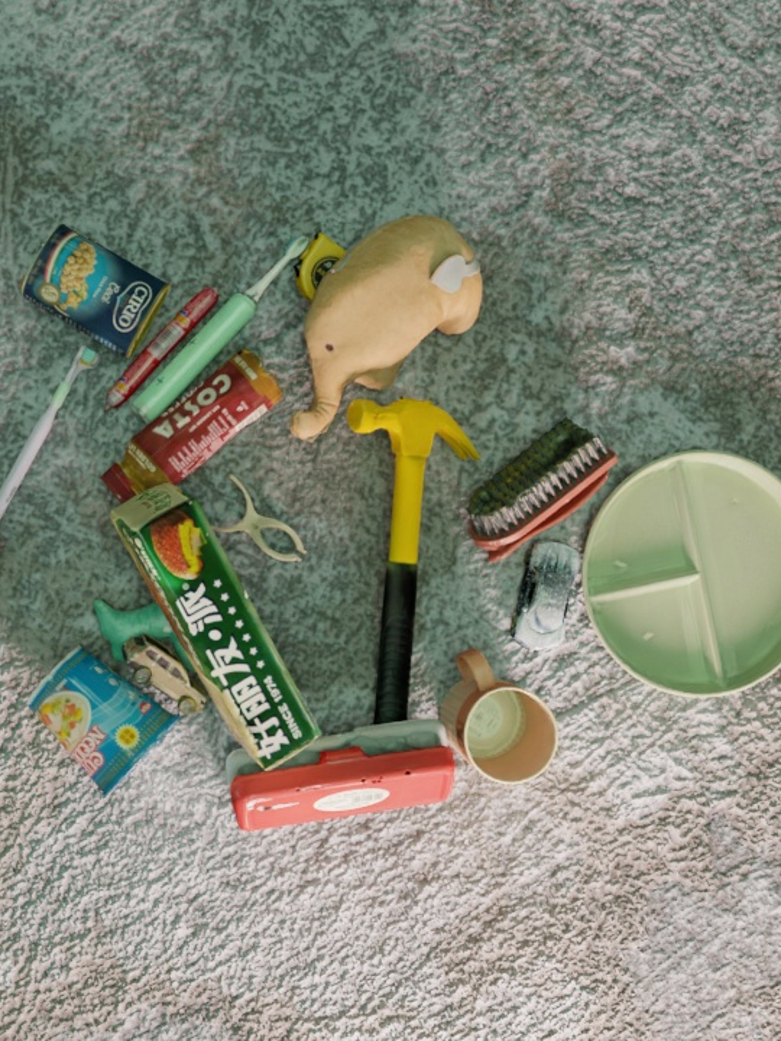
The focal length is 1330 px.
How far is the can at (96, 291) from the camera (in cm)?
115.9
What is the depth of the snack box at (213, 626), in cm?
113.1
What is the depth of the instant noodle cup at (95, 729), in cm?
116.4
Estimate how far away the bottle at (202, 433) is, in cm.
117.7
